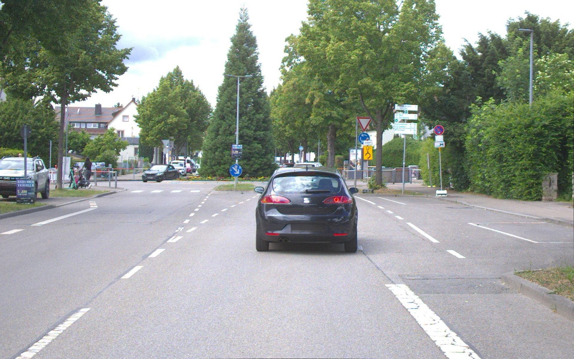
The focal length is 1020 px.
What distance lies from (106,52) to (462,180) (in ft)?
57.1

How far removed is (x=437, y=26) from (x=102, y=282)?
3579cm

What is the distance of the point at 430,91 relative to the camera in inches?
1835

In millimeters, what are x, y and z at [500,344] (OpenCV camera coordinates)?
(1832, 1423, 8696)

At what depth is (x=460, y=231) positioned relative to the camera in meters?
22.8

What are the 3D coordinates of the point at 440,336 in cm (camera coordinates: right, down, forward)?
(138, 142, 909)

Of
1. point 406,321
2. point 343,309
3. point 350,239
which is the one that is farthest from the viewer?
point 350,239

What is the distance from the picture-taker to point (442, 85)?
4788cm

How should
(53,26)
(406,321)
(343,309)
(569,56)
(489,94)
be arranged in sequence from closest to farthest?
(406,321) < (343,309) < (53,26) < (569,56) < (489,94)

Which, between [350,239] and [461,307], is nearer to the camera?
[461,307]

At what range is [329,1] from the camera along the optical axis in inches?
1932

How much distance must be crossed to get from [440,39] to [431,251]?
31142 millimetres

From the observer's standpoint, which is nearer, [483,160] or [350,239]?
[350,239]

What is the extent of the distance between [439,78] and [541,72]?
10372mm

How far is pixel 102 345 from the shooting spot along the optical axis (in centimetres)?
863

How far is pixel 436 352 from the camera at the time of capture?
27.5ft

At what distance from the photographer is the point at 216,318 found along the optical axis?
10.1 m

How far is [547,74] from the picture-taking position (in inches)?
1756

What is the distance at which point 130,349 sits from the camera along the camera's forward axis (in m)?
8.41

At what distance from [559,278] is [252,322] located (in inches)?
185

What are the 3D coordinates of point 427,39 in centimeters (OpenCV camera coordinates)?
(676, -643, 4874)

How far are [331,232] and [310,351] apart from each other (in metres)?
7.80

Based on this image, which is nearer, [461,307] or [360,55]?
[461,307]
